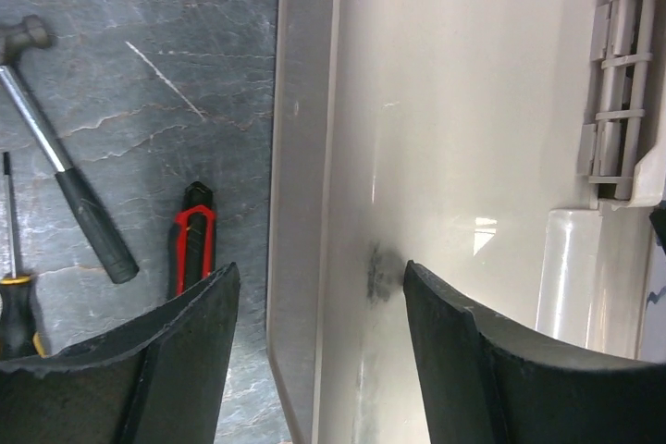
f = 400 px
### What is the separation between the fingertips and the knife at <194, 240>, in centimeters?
I'd put it at 16.4cm.

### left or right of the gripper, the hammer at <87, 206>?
Looks like left.

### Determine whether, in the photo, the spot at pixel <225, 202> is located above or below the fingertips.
The spot at pixel <225, 202> appears above the fingertips in the photo.

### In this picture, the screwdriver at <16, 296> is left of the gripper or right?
Confirmed: left.

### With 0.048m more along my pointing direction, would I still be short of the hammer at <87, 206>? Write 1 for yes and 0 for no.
1

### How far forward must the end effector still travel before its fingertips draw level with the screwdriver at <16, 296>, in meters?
0.037m from the fingertips.

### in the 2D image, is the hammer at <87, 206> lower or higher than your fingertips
In the 2D image, the hammer at <87, 206> appears higher than the fingertips.

